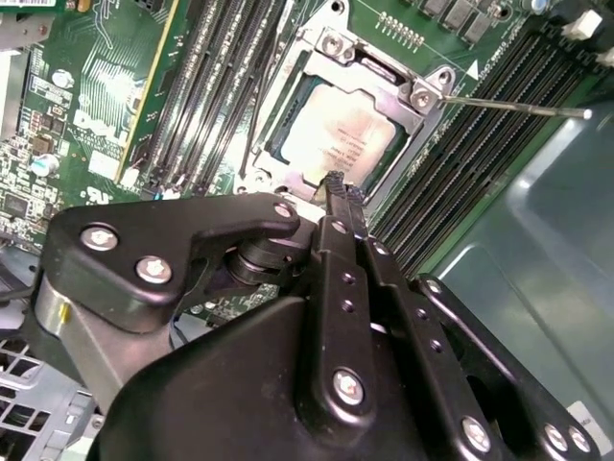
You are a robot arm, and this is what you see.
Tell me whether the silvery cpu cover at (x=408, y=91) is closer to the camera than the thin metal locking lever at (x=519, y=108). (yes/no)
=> No
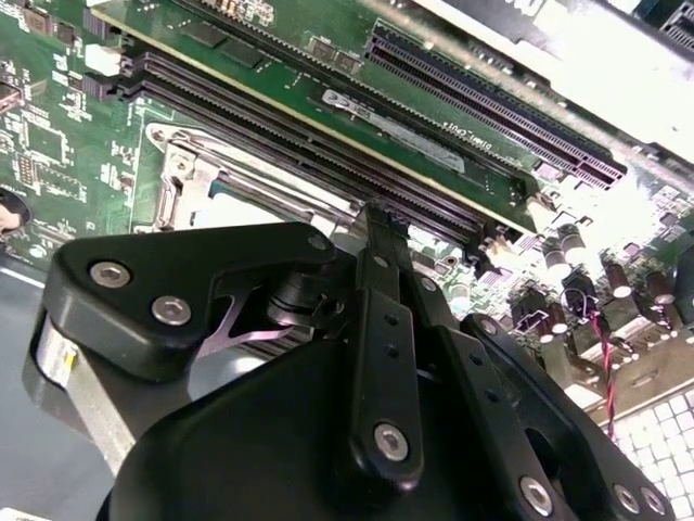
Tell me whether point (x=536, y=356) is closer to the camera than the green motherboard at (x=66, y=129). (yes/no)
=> No
